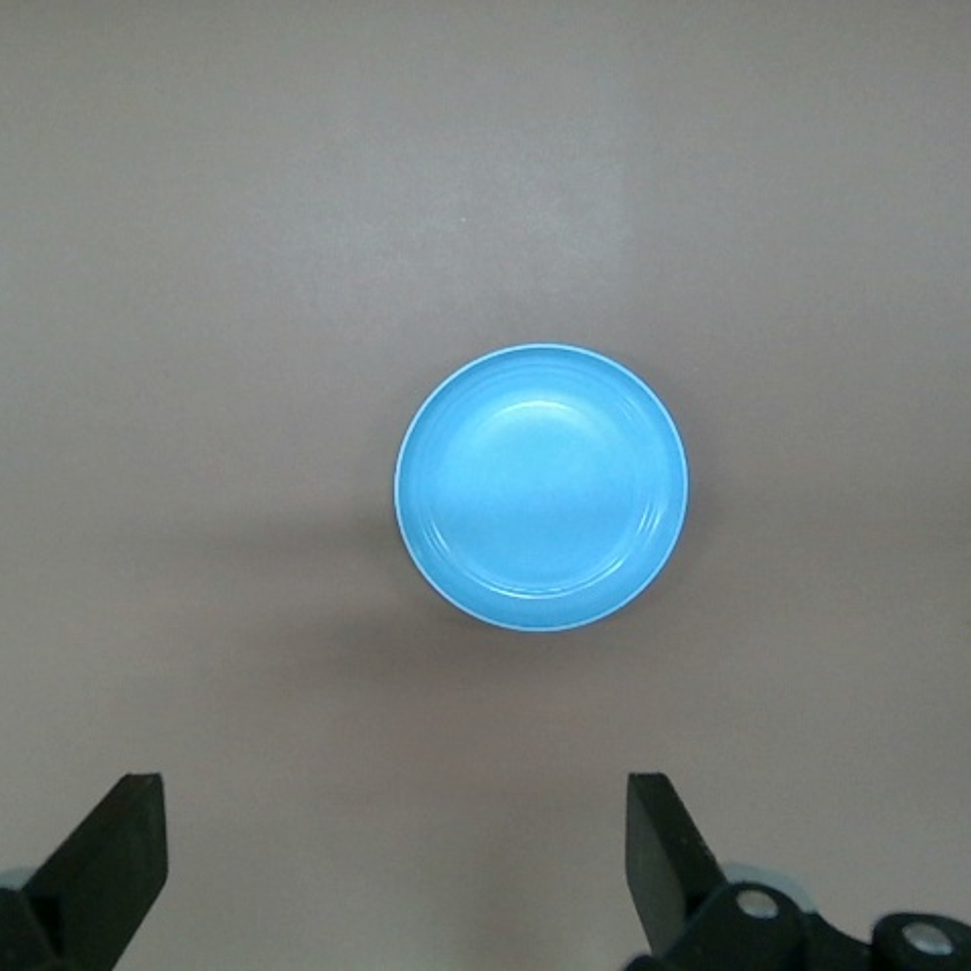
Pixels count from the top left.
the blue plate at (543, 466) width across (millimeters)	197
